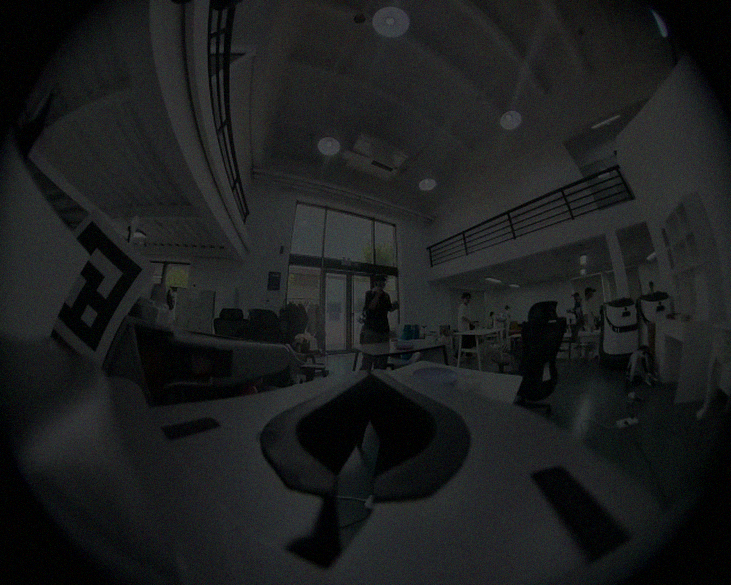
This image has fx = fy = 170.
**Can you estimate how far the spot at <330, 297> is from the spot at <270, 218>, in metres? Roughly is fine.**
About 2.7 metres.

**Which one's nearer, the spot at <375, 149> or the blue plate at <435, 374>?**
The blue plate at <435, 374>.

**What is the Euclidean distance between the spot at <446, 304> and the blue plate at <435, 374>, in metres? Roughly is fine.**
About 5.9 metres.

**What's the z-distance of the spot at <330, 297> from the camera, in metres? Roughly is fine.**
About 4.7 metres.

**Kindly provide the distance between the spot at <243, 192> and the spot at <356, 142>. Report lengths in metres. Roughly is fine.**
About 2.9 metres.

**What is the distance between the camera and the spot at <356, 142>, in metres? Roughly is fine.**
About 3.4 metres.

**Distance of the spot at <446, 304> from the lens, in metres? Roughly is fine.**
About 6.3 metres.

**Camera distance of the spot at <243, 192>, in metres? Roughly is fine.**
About 2.9 metres.

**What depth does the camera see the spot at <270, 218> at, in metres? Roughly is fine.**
About 4.0 metres.

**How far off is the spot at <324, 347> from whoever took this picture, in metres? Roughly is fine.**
About 4.1 metres.

